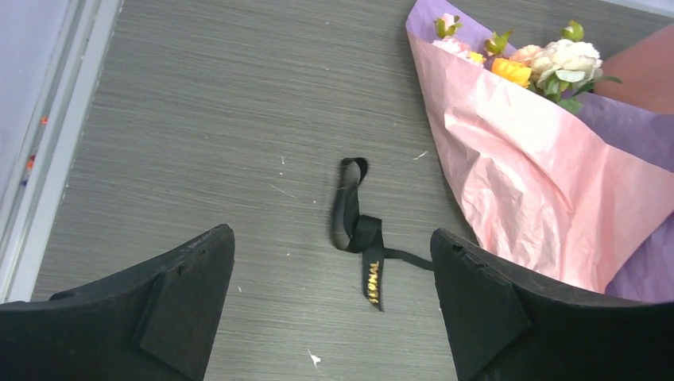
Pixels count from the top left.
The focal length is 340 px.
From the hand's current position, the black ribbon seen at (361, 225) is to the right.
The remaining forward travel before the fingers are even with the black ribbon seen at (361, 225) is 0.166 m.
